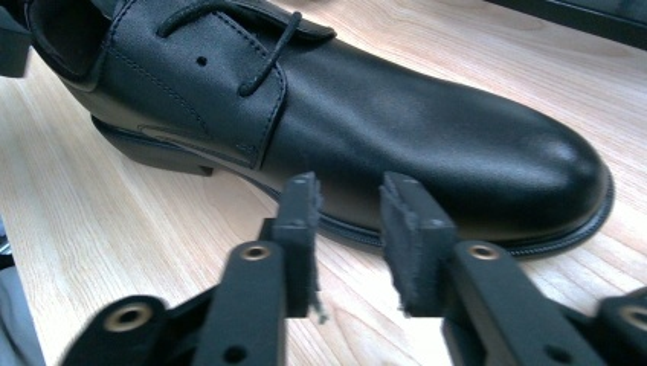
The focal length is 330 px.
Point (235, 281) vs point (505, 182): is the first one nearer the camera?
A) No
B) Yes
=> B
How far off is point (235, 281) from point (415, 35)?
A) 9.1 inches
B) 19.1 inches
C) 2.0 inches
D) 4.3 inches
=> A
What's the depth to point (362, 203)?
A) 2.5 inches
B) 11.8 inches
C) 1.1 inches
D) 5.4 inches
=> D
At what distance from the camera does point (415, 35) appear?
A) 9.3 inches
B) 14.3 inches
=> A
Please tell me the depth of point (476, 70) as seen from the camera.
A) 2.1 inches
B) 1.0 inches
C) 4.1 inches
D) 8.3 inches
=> D
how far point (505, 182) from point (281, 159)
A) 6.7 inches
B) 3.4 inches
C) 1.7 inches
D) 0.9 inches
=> B
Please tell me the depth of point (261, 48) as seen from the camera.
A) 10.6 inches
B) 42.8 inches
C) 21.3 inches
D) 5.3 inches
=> D
